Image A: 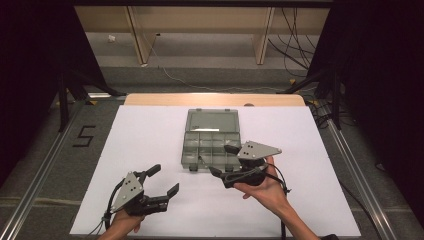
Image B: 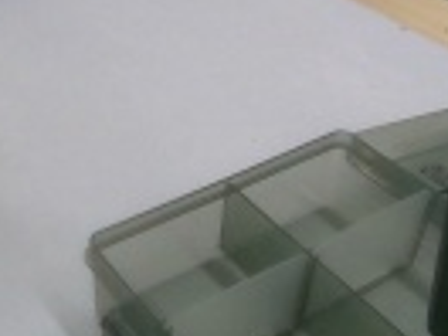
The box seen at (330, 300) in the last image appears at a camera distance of 10.5 inches.
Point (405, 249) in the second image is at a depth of 12.4 inches.
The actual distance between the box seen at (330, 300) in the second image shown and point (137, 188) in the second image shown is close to 4.8 inches.
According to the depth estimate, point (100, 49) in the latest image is 17.7 inches from the camera.
